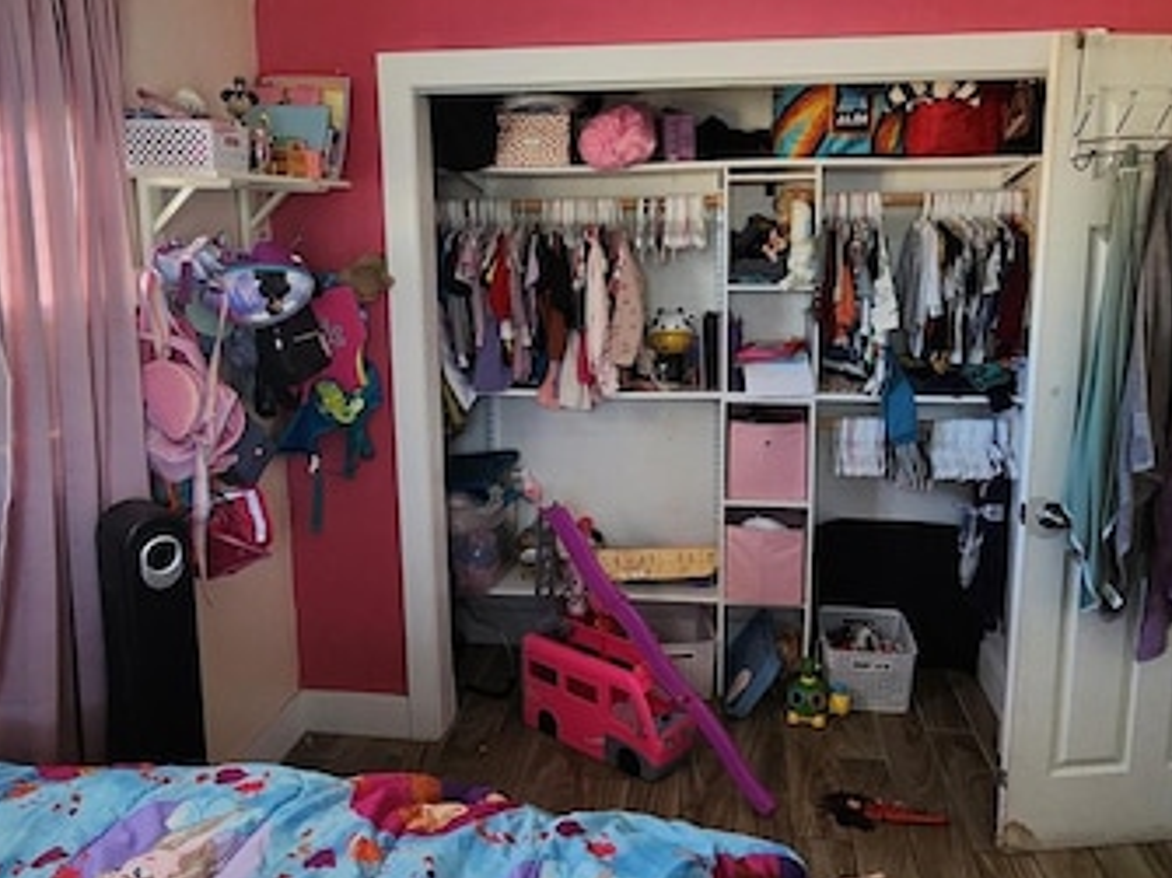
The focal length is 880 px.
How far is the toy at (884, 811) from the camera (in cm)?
243.0
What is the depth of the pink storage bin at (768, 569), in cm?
294.1
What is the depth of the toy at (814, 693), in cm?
291.8
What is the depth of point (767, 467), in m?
2.918
